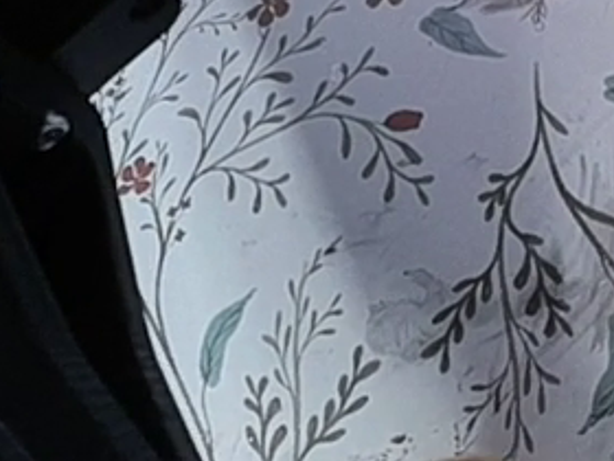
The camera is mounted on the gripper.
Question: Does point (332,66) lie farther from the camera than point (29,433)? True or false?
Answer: True.

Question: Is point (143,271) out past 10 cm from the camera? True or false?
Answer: True.

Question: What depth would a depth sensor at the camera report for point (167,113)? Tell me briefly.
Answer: Point (167,113) appears at a camera distance of 25.9 cm.

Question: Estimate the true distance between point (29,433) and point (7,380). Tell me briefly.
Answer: Taking depth into account, point (29,433) and point (7,380) are 0.6 cm apart.

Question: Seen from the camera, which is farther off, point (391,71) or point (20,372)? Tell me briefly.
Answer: Of point (391,71) and point (20,372), the one sitting further away is point (391,71).

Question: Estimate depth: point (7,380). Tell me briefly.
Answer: The distance between the lens and point (7,380) is 6.6 cm.

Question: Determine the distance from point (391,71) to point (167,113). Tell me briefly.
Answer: Going straight from point (391,71) to point (167,113) covers 8.5 cm.

